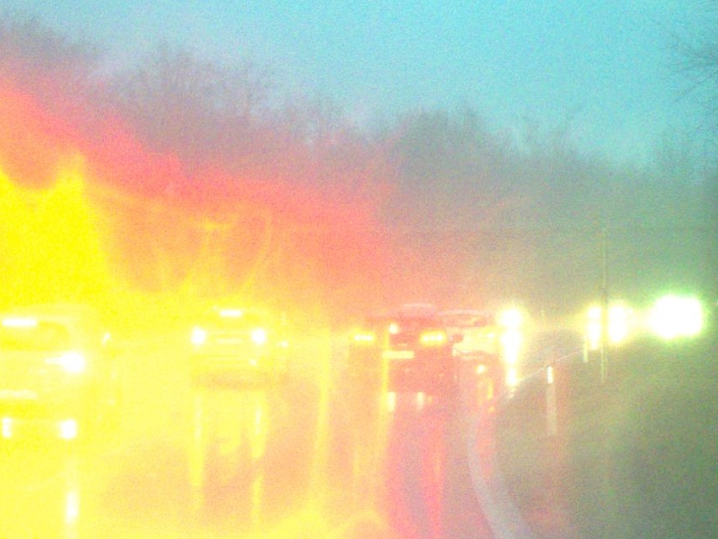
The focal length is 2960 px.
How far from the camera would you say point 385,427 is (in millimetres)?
47104

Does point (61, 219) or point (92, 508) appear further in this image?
point (61, 219)

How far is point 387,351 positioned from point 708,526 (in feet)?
83.3

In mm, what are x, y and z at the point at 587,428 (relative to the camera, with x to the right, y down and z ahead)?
(2699, 1862, 34916)

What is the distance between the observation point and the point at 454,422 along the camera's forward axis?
155 feet

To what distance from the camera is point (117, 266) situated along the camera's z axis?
75276mm

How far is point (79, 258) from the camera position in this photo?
247 feet

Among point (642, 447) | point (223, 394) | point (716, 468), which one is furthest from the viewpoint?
point (223, 394)

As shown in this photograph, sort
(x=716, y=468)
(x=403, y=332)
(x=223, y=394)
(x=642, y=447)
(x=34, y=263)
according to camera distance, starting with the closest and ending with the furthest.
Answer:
(x=716, y=468), (x=642, y=447), (x=403, y=332), (x=223, y=394), (x=34, y=263)

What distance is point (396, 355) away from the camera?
1855 inches

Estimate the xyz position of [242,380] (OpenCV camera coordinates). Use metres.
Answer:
(-2.35, 2.20, 59.50)

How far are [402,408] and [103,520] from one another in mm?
12588

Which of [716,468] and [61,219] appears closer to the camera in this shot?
[716,468]

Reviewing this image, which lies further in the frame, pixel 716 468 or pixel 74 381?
pixel 74 381

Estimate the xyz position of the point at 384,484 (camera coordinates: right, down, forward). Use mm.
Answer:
(395, 3401, 47136)

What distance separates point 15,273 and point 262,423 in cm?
1700

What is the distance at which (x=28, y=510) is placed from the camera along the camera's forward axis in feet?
115

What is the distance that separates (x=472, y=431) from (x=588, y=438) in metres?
12.2

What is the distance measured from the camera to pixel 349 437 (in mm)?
47108

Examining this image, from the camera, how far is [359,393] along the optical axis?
47.1 m

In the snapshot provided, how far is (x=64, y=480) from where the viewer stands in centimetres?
3515

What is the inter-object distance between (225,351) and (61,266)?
16.5 meters

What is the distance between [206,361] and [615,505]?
113 ft
